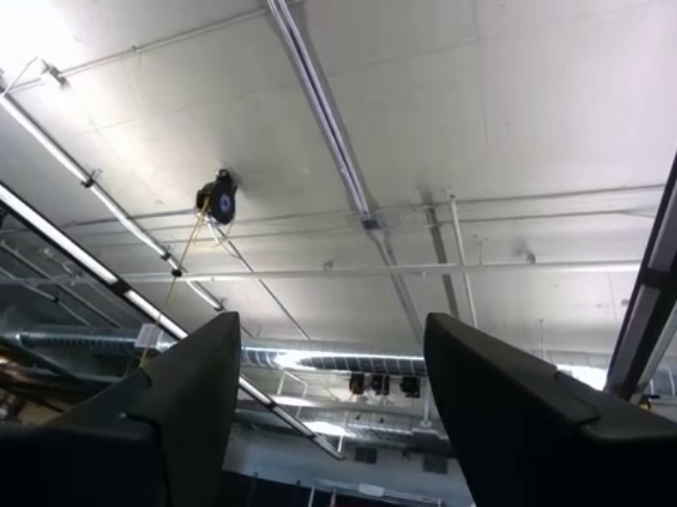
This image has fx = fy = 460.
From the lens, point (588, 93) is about 218 cm away.
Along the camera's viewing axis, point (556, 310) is 359 cm out.
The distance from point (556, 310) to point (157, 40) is 327 cm.
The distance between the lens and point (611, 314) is 352 cm.
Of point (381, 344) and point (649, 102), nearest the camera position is point (649, 102).
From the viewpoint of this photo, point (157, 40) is 221 cm away.
